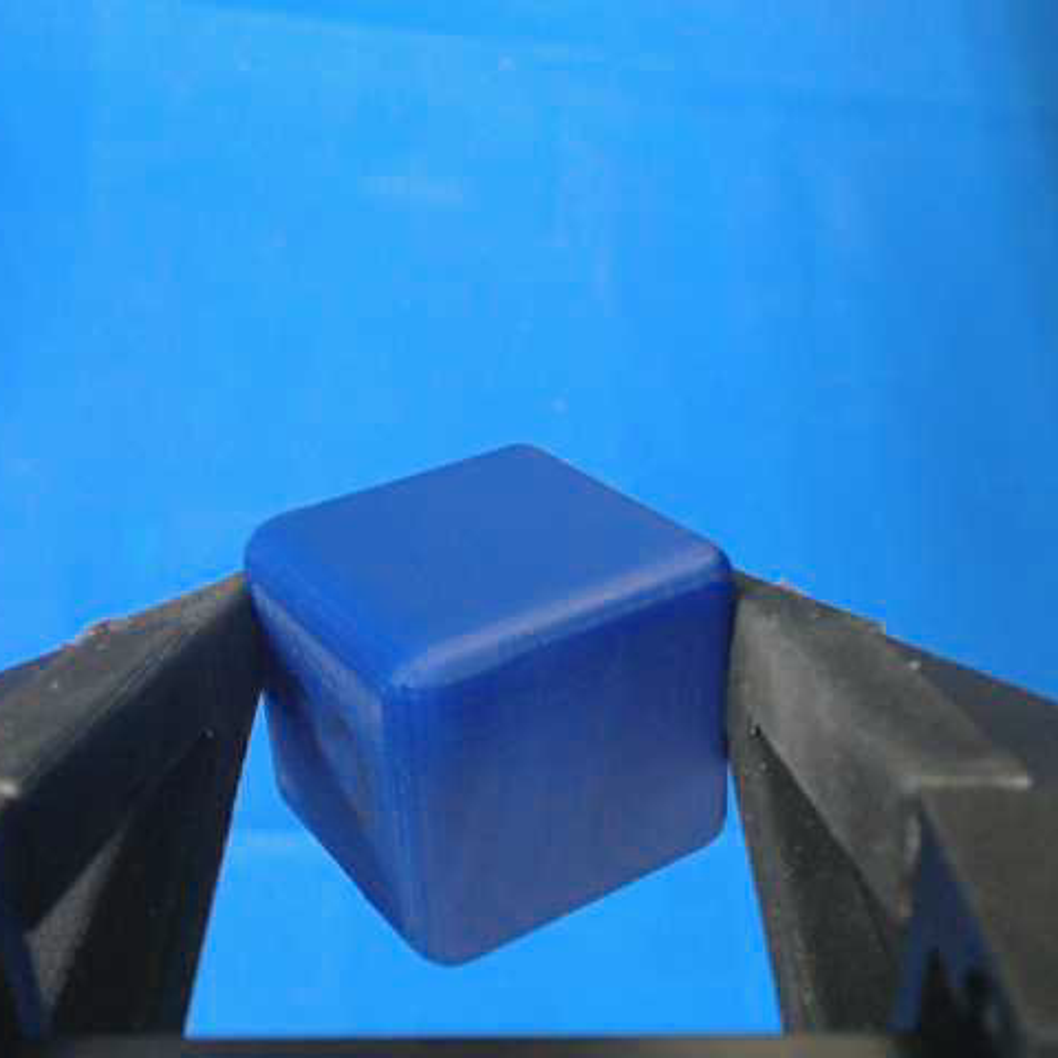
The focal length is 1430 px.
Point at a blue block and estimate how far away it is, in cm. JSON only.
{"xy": [494, 638], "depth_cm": 12.6}
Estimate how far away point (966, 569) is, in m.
0.471
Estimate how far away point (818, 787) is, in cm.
10.8
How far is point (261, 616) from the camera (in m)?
0.146
